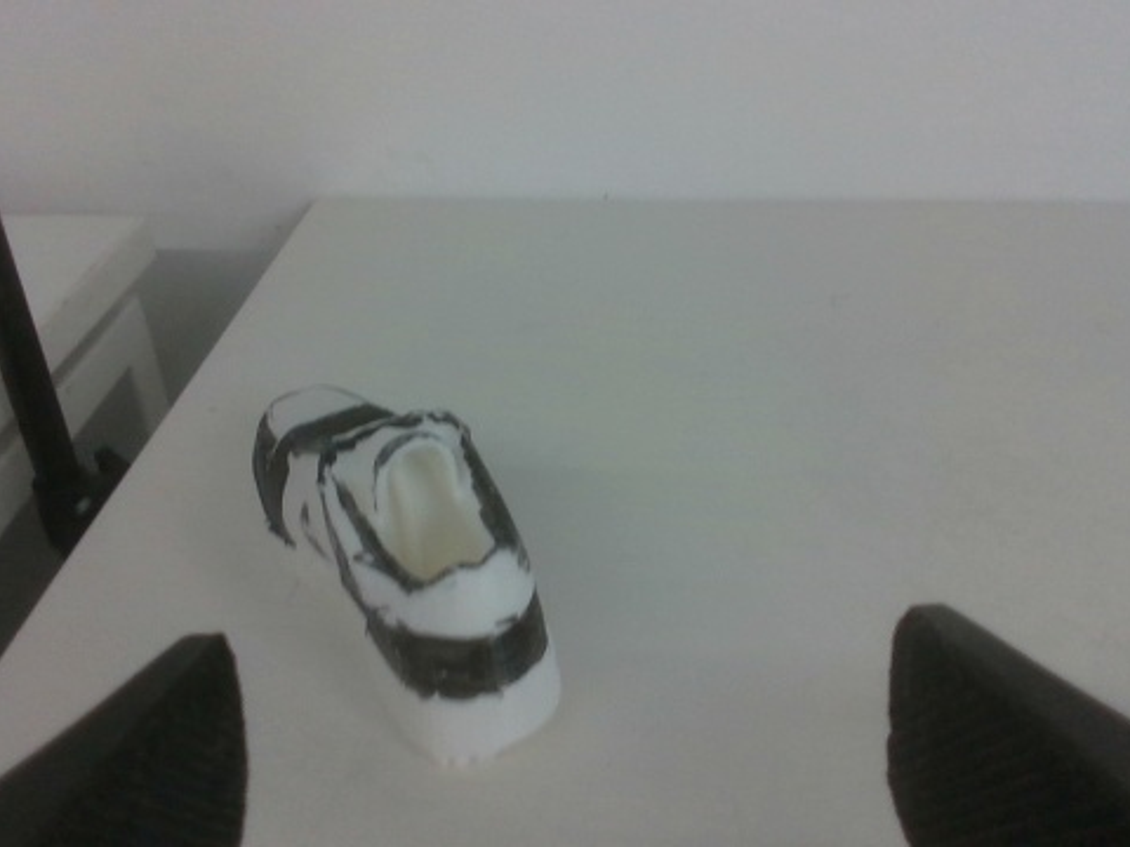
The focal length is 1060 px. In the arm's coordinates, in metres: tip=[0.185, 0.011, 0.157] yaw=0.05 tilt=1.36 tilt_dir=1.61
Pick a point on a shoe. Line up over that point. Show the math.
Shoe: at (406, 565)
Spot straight below the gripper: below the picture
Gap right in the picture ~ -0.038 m
Gap up in the picture ~ 0.138 m
Picture right, in the arm's axes = (cos(yaw), sin(yaw)) = (cos(0.05), sin(0.05)) = (0.999, 0.050)
Picture up, in the arm's axes = (-sin(yaw), cos(yaw)) = (-0.050, 0.999)
Move = gap right * picture right + gap up * picture up = -0.038 * (0.999, 0.050) + 0.138 * (-0.050, 0.999) = (-0.045, 0.136) m
New position = tip + move = (0.185, 0.011) + (-0.045, 0.136) = (0.140, 0.147) m
Distance to move = sqrt((-0.045)**2 + 0.136**2) = 0.143 m
Lined up before the move (within 0.02 m)? 0.143 >= 0.02, so no
